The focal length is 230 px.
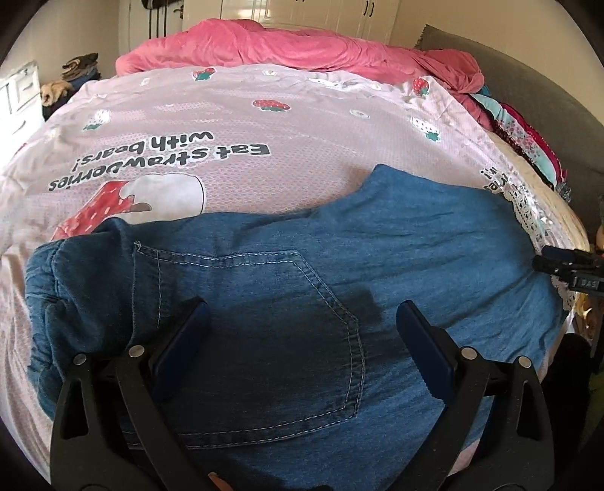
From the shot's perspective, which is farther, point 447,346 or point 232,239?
point 232,239

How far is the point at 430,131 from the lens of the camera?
375 millimetres

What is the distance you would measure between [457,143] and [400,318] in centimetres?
44.5

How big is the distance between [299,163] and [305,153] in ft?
0.075

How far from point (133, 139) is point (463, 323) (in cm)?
36.2

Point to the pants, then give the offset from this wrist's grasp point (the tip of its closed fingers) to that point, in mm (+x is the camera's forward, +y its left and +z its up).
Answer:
(377,257), offset (8, -47, 24)

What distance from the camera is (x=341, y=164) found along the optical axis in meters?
0.230

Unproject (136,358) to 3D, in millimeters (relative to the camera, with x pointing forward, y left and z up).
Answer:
(55, 55, -39)

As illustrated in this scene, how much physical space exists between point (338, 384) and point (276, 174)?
171 millimetres

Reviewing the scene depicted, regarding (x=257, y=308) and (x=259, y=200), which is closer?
(x=257, y=308)

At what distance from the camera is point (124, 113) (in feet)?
0.810

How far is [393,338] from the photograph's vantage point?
0.107 metres

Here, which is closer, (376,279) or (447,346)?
(447,346)

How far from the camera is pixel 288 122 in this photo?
0.897ft

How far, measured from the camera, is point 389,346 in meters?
0.105

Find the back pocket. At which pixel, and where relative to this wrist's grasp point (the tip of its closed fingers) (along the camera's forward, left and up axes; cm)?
(286, 324), offset (-2.8, 0.7, -0.4)

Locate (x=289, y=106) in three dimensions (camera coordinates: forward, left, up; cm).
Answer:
(31.6, 1.9, 20.7)

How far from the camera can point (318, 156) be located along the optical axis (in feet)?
0.758

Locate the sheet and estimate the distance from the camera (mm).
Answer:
(234,125), 248 mm

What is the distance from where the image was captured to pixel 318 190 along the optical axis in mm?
197
